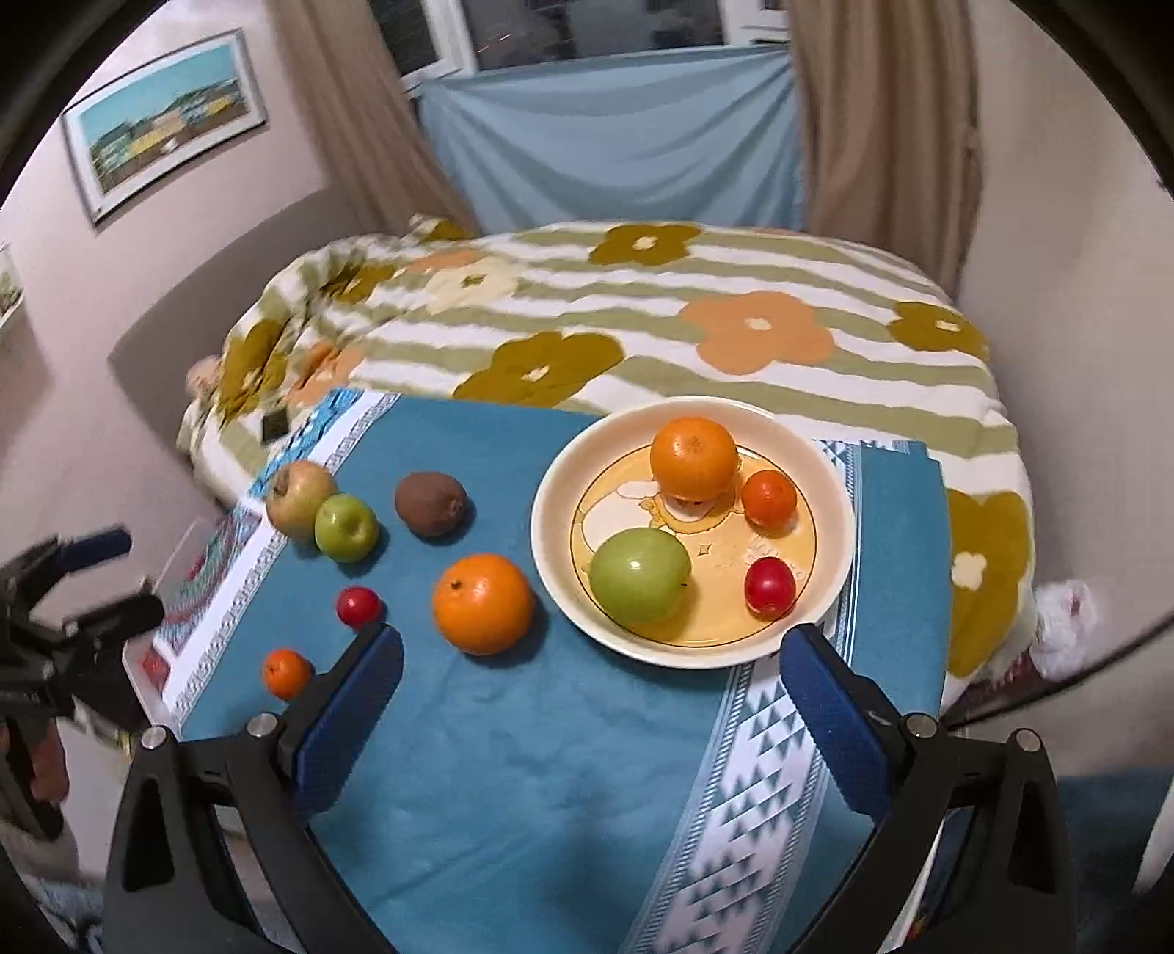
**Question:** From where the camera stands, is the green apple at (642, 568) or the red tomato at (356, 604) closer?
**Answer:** the green apple

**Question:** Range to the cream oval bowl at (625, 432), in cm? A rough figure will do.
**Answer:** 33 cm

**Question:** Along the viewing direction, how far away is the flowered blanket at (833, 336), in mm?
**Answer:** 687 mm

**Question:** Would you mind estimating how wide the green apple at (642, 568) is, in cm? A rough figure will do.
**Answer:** 5 cm

